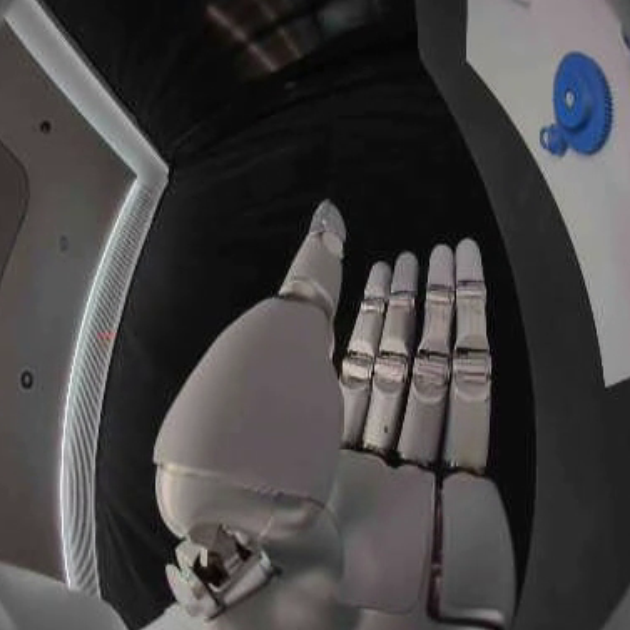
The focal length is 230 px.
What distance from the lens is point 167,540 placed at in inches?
25.12

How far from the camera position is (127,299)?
112.2 cm

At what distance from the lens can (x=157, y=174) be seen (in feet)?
4.143

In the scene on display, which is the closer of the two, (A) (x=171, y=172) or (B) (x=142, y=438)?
(B) (x=142, y=438)

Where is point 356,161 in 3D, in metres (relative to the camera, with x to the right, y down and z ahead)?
(0.158, -0.466, 0.781)

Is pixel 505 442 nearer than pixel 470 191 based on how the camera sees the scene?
Yes

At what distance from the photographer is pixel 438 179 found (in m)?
0.649

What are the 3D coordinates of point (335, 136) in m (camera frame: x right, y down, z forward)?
(0.085, -0.609, 0.856)

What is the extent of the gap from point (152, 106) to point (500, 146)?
175.2cm

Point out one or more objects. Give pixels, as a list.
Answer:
- blue gear [579, 91]

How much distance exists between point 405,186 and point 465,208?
20.7 centimetres

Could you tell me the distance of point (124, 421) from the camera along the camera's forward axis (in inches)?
34.67

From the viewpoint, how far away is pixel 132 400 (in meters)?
0.888

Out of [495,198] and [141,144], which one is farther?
[141,144]

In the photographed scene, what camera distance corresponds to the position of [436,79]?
1.092ft

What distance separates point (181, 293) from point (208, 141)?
897 mm

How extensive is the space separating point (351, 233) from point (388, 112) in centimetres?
52.7

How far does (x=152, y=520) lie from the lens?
2.242 ft
